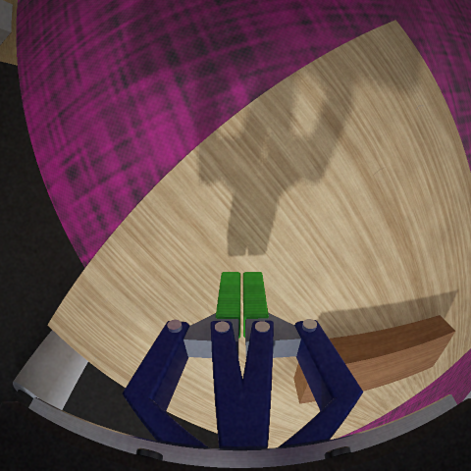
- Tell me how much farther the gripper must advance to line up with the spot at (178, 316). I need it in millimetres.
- Around 10 mm to go.
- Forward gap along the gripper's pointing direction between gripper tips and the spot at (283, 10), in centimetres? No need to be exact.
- I'd say 2 cm.
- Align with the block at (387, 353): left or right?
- Easy: right.
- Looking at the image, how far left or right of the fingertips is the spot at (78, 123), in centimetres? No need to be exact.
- Around 8 cm left.
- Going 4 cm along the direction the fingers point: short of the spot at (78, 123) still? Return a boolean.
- False
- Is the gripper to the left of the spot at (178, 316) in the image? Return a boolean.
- False
